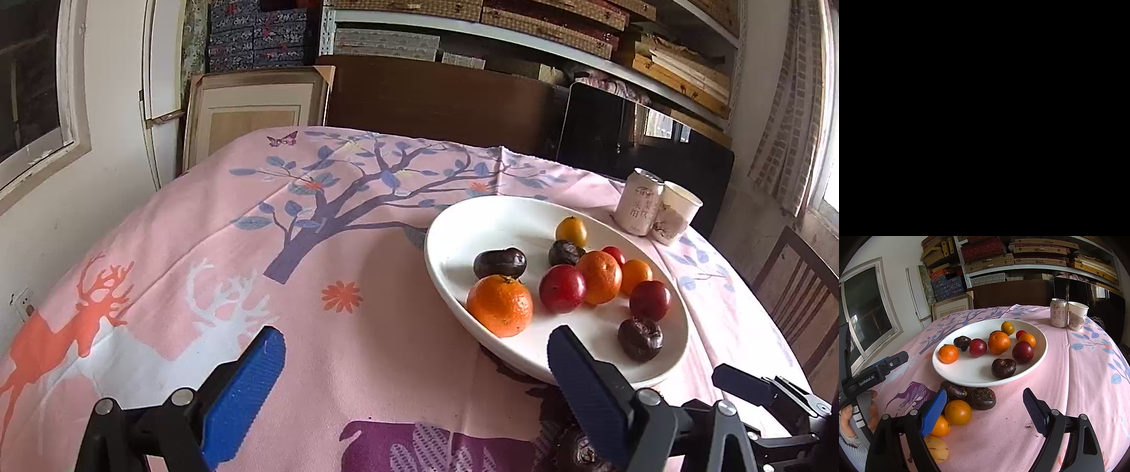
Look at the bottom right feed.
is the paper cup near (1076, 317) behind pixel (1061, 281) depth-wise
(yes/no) No.
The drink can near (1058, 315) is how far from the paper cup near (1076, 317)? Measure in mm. 62
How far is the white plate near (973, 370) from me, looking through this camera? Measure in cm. 21.4
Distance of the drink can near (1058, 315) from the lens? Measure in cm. 27.4
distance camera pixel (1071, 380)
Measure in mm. 149
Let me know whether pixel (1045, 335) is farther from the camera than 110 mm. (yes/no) Yes.
